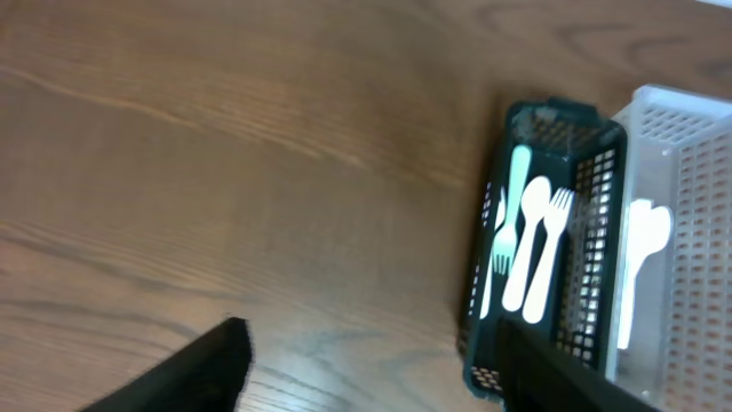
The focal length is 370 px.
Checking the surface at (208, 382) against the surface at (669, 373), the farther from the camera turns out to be the surface at (669, 373).
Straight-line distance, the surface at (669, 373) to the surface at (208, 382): twenty inches.
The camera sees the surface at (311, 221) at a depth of seventeen inches.
